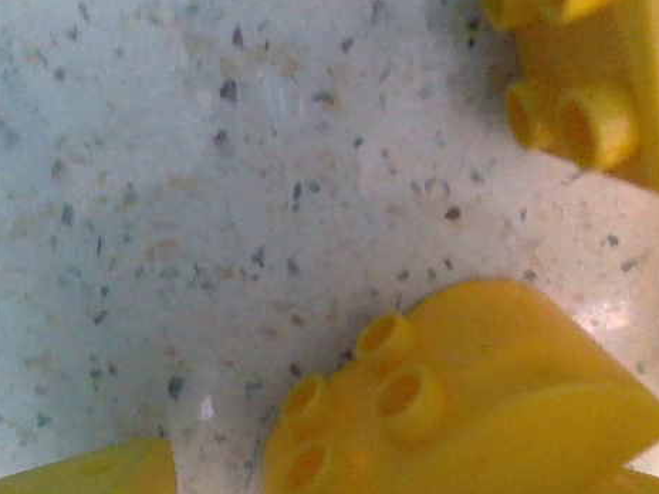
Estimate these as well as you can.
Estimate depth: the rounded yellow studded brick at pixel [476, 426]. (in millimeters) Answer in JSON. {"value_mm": 62}
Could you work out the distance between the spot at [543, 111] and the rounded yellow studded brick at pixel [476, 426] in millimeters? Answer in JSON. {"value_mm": 40}
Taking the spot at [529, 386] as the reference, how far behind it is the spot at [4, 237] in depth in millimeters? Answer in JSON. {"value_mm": 20}
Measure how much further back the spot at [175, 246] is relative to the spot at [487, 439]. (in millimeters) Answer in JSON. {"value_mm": 23}
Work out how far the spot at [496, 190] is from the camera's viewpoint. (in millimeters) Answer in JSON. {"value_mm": 86}
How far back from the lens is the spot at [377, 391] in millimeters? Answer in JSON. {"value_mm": 75}
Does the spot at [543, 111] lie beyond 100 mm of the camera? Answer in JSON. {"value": false}
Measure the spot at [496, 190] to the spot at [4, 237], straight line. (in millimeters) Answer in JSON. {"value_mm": 75}
